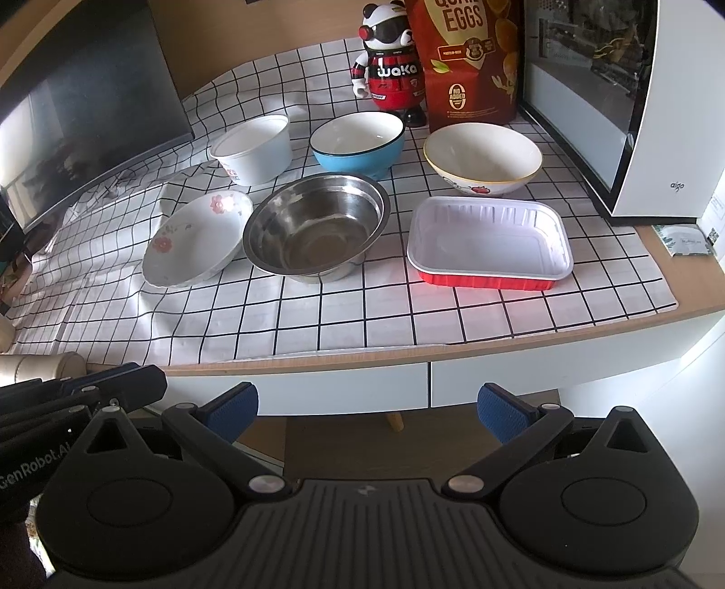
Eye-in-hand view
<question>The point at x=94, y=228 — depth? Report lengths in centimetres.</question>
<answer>Somewhere near 54.3 centimetres.</answer>
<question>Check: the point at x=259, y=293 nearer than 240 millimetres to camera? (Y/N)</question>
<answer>N</answer>
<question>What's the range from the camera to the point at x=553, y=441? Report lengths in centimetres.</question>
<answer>7.0 centimetres.</answer>
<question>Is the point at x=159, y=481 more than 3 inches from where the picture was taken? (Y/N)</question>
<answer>N</answer>
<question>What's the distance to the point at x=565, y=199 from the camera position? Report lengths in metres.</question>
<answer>Approximately 0.407 metres.</answer>
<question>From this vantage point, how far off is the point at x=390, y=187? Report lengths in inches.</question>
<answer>Maybe 18.6 inches.</answer>
